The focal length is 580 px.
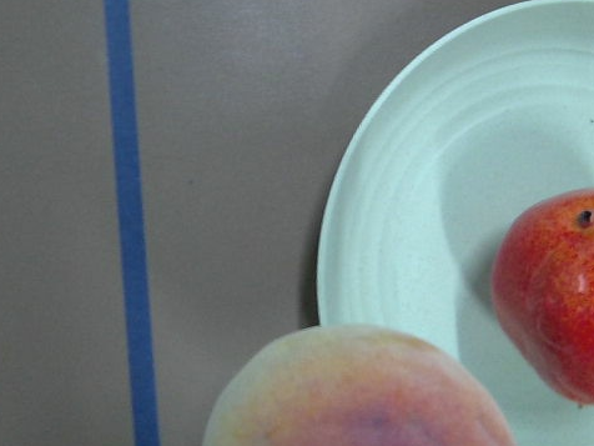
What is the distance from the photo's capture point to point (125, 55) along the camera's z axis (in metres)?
0.239

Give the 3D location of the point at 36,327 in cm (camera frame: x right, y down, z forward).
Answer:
(-10.6, 4.3, 23.7)

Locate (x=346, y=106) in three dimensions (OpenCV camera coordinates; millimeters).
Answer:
(22, -51, 252)

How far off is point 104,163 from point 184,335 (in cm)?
7.9

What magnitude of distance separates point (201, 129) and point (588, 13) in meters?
0.174

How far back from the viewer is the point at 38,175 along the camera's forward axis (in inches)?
9.26

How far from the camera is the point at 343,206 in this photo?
23.3 centimetres

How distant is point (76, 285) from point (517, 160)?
0.199m

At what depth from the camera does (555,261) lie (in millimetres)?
198

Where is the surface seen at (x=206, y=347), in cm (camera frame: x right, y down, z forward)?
(-3.8, 5.3, 24.6)

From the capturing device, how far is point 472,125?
0.254 meters

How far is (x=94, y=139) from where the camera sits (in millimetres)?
238

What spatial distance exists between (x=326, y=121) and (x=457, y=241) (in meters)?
0.079

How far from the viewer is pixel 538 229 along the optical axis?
208mm

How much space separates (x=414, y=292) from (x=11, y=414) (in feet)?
0.570

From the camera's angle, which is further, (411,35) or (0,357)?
(411,35)

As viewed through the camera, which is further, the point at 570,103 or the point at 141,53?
the point at 570,103

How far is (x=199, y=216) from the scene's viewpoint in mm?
245

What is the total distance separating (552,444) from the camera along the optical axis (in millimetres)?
262

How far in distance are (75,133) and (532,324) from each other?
19.2cm
